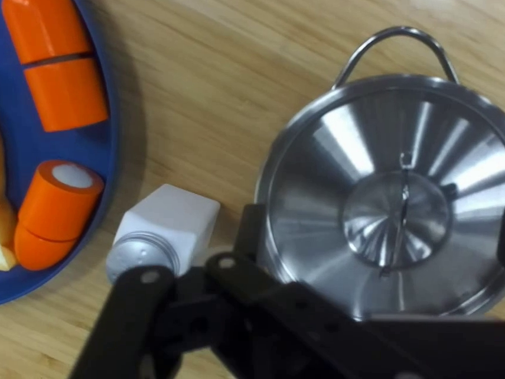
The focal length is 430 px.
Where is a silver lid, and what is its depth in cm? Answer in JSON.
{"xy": [141, 249], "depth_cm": 18.4}
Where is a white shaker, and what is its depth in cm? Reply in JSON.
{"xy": [165, 230], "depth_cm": 19.2}
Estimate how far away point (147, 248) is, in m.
0.184
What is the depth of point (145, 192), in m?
0.247
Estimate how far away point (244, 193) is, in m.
0.244
